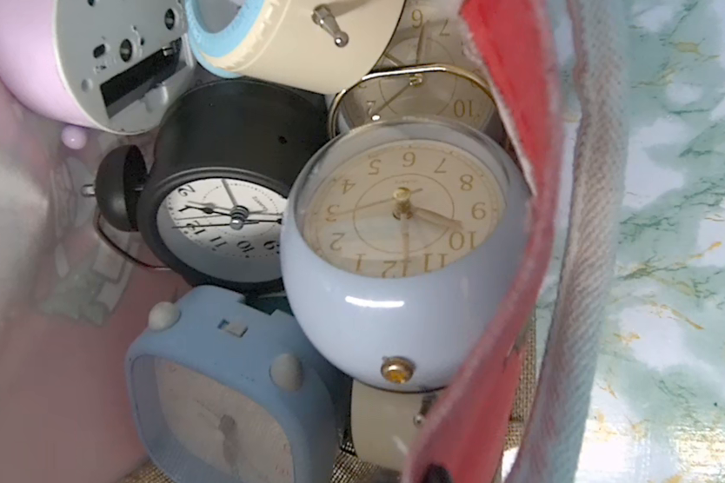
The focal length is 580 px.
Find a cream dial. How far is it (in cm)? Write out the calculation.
Location: (402, 211)
Opposite edges: (385, 143), (417, 274)
Size in the image = √((417 − 385)² + (274 − 143)²) = 135 px
Physical size ≈ 4.6 cm
Distance = focal length × physical size / size in the image = 580 × 4.6 / 135 = 19.8 cm
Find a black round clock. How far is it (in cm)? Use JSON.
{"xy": [241, 135], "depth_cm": 22.1}
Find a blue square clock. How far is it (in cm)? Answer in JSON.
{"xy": [235, 392], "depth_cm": 21.5}
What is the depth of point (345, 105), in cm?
23.3
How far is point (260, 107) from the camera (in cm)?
22.9
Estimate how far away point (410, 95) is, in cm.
23.3
